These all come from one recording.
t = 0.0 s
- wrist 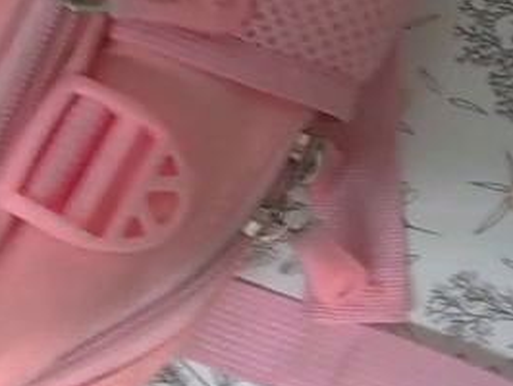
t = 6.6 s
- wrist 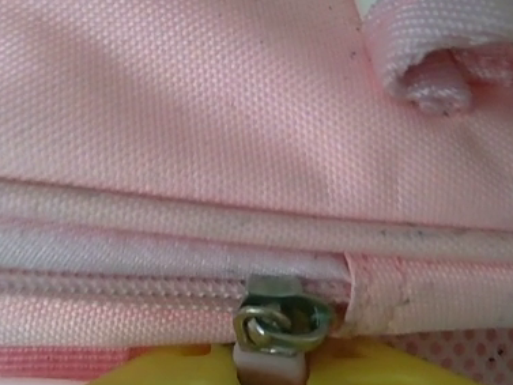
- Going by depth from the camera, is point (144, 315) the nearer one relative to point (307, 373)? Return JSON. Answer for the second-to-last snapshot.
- {"result": true}
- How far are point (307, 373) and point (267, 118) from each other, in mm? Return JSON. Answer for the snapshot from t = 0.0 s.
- {"result_mm": 73}
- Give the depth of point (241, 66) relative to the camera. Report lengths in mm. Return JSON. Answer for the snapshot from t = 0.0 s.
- {"result_mm": 169}
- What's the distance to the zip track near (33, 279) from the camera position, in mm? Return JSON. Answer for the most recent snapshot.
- {"result_mm": 71}
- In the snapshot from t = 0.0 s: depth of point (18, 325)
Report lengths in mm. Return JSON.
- {"result_mm": 158}
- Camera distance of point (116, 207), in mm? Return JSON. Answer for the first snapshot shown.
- {"result_mm": 160}
